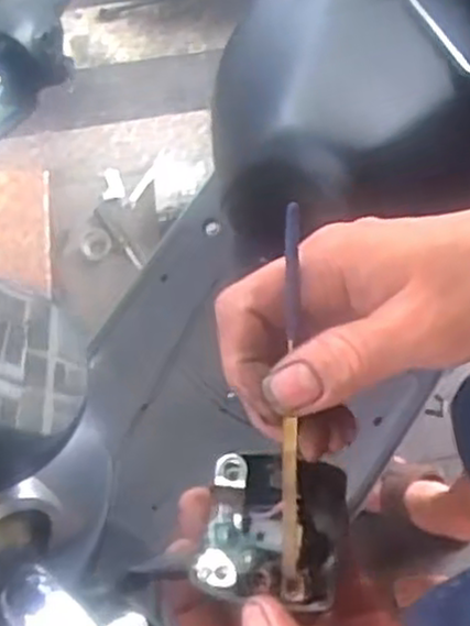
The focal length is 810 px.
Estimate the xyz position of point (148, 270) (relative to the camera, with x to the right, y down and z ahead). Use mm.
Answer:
(-116, -58, 1087)

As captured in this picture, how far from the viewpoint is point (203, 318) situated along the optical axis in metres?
1.087

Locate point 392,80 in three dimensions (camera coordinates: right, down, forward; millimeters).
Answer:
(139, -204, 702)

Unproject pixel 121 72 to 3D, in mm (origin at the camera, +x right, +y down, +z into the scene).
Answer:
(-223, -473, 1557)

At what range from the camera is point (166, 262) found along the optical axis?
1.088 meters

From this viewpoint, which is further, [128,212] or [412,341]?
[128,212]

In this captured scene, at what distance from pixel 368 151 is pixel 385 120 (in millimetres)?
32

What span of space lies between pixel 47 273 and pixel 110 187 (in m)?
0.199

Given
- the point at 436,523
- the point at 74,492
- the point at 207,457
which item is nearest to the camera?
the point at 74,492

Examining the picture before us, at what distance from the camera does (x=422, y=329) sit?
287 millimetres

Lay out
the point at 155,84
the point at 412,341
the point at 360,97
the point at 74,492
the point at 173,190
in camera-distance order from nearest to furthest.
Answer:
the point at 412,341 < the point at 74,492 < the point at 360,97 < the point at 173,190 < the point at 155,84

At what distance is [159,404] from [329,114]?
48.8 cm

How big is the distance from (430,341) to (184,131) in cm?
127.3

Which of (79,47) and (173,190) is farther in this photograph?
(79,47)

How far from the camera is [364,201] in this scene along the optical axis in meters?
0.723

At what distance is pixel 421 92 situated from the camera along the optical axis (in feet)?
2.291

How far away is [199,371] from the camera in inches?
42.30

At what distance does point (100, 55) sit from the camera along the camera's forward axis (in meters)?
1.568

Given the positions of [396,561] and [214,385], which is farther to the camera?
[396,561]

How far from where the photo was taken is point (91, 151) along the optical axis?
1474 mm

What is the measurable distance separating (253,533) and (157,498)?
0.681m

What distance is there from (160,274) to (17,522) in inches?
27.48

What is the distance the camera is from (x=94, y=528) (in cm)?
45.2
